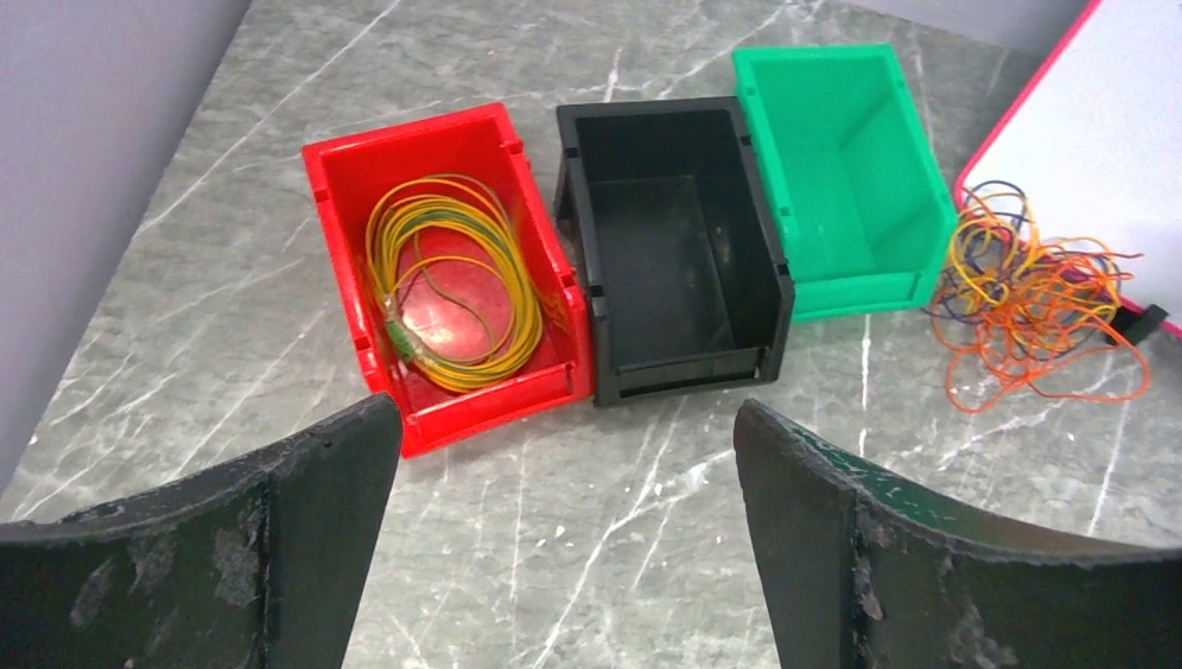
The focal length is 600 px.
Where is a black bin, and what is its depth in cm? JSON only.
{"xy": [662, 212], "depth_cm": 44.3}
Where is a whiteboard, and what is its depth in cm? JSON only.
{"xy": [1085, 140], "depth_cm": 43.2}
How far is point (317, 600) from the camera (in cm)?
10.5
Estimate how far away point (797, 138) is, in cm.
47.4
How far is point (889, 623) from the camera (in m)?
0.073
